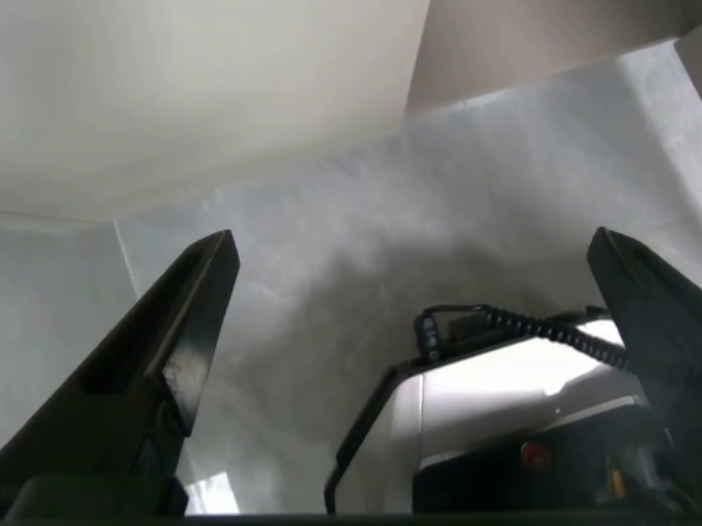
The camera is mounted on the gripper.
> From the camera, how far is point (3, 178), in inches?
The camera is 12.2 in from point (3, 178).
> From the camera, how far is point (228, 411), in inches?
The camera is 28.3 in from point (228, 411).
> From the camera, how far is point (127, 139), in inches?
The camera is 12.0 in from point (127, 139).
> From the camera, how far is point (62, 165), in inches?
The camera is 12.5 in from point (62, 165).
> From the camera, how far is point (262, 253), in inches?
The camera is 27.9 in from point (262, 253).
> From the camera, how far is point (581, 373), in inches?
The camera is 18.8 in from point (581, 373).
